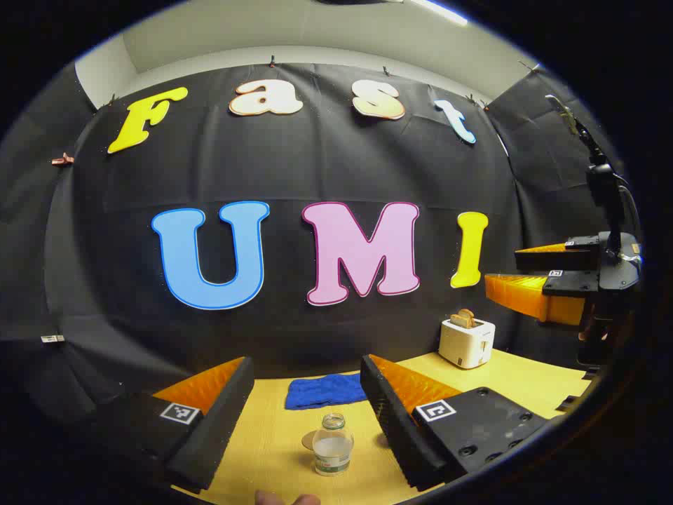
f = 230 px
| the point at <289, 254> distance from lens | 576 millimetres |
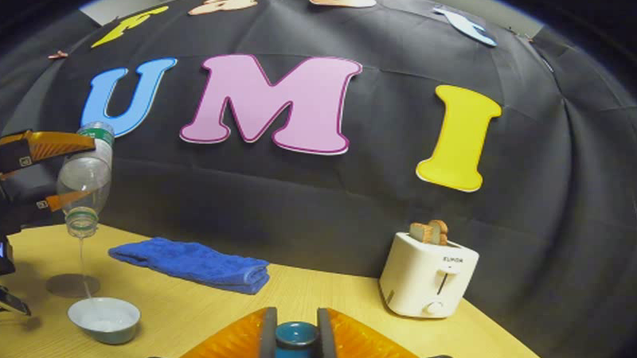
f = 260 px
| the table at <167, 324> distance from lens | 229 millimetres |
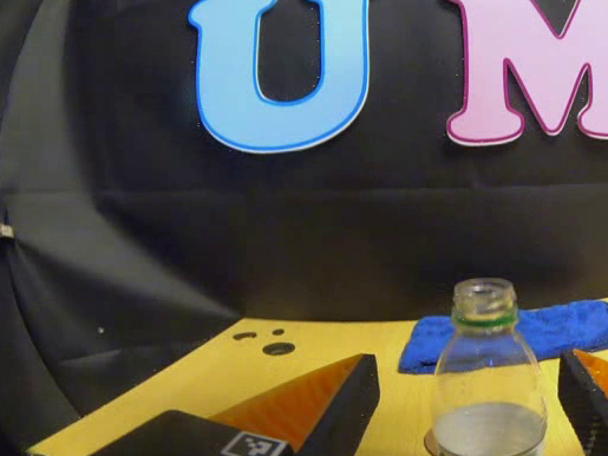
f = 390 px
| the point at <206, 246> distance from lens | 652 millimetres |
